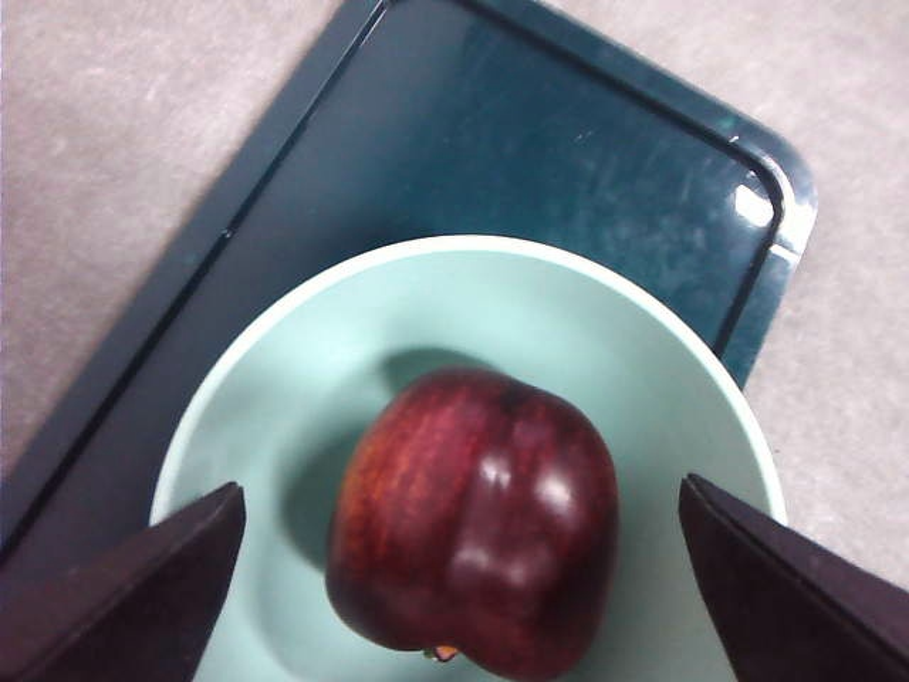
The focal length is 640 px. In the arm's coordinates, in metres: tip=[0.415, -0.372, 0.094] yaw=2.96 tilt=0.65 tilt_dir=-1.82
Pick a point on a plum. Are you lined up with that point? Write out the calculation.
Plum: pixel (476, 526)
Going straight down, the gripper lands at: (468, 499)
Gap right in the image ~ 0.002 m
Gap up in the image ~ -0.005 m
Image right, in the arm's axes = (cos(yaw), sin(yaw)) = (cos(2.96), sin(2.96)) = (-0.984, 0.181)
Image up, in the arm's axes = (-sin(yaw), cos(yaw)) = (-0.181, -0.984)
Move = gap right * image right + gap up * image up = 0.002 * (-0.984, 0.181) + (-0.005) * (-0.181, -0.984) = (-0.001, 0.005) m
Target = tip + move = (0.415, -0.372) + (-0.001, 0.005) = (0.414, -0.367) m
Distance to move = sqrt((-0.001)**2 + 0.005**2) = 0.005 m
Lined up (within 0.02 m)? 0.005 < 0.02, so yes
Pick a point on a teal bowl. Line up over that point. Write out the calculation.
Teal bowl: pixel (426, 306)
Going straight down, the gripper lands at: (468, 499)
Gap right in the image ~ -0.009 m
Gap up in the image ~ 0.048 m
Image right, in the arm's axes = (cos(yaw), sin(yaw)) = (cos(2.96), sin(2.96)) = (-0.984, 0.181)
Image up, in the arm's axes = (-sin(yaw), cos(yaw)) = (-0.181, -0.984)
Move = gap right * image right + gap up * image up = -0.009 * (-0.984, 0.181) + 0.048 * (-0.181, -0.984) = (0.000, -0.049) m
Target = tip + move = (0.415, -0.372) + (0.000, -0.049) = (0.415, -0.421) m
Distance to move = sqrt(0.000**2 + (-0.049)**2) = 0.049 m
Lined up already (within 0.02 m)? 0.049 >= 0.02, so no
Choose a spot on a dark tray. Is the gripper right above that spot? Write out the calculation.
Dark tray: pixel (497, 130)
Going straight down, the gripper lands at: (468, 499)
Gap right in the image ~ 0.013 m
Gap up in the image ~ 0.117 m
Image right, in the arm's axes = (cos(yaw), sin(yaw)) = (cos(2.96), sin(2.96)) = (-0.984, 0.181)
Image up, in the arm's axes = (-sin(yaw), cos(yaw)) = (-0.181, -0.984)
Move = gap right * image right + gap up * image up = 0.013 * (-0.984, 0.181) + 0.117 * (-0.181, -0.984) = (-0.034, -0.113) m
Target = tip + move = (0.415, -0.372) + (-0.034, -0.113) = (0.381, -0.485) m
Distance to move = sqrt((-0.034)**2 + (-0.113)**2) = 0.118 m
Lined up (within 0.02 m)? 0.118 >= 0.02, so no
